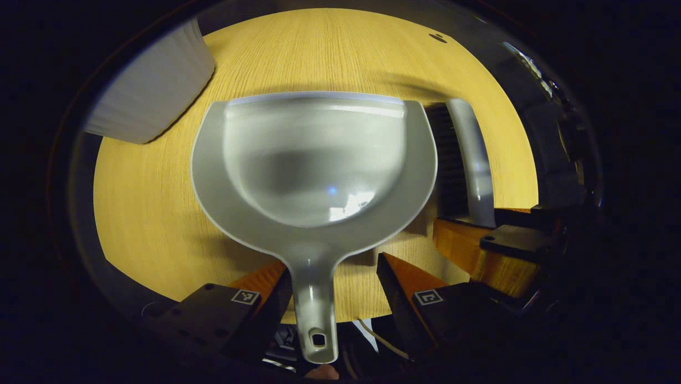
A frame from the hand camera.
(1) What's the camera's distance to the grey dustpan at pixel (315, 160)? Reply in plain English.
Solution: From where the picture was taken, the grey dustpan at pixel (315, 160) is about 143 millimeters away.
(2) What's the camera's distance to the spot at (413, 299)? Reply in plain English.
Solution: From where the picture was taken, the spot at (413, 299) is about 69 millimeters away.
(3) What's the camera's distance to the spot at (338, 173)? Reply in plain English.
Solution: From where the picture was taken, the spot at (338, 173) is about 146 millimeters away.
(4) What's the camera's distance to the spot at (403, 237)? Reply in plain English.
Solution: From where the picture was taken, the spot at (403, 237) is about 153 millimeters away.
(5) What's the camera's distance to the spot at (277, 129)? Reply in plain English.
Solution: From where the picture was taken, the spot at (277, 129) is about 136 millimeters away.
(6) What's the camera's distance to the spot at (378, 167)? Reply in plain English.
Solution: From where the picture was taken, the spot at (378, 167) is about 148 millimeters away.
